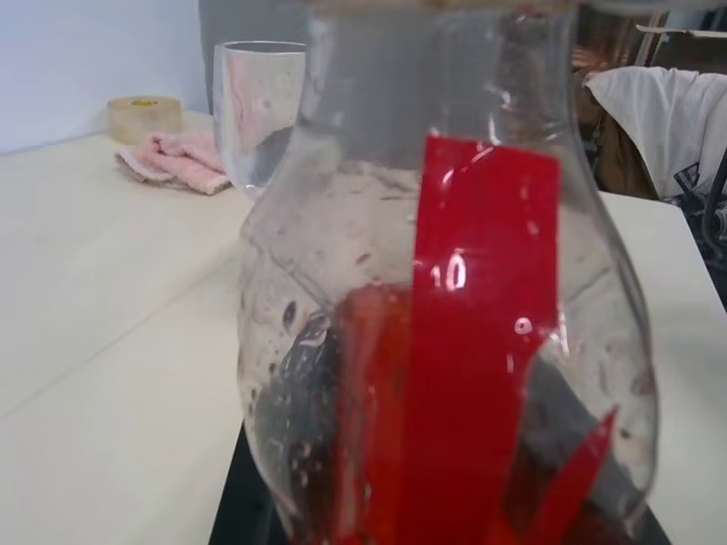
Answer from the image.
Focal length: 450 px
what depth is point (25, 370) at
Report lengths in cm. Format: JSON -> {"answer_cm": 26.5}
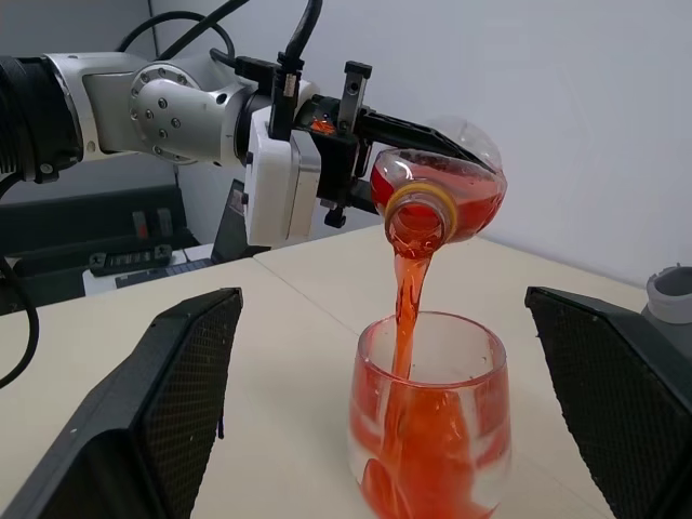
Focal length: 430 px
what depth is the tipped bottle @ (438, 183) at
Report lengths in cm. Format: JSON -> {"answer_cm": 18.8}
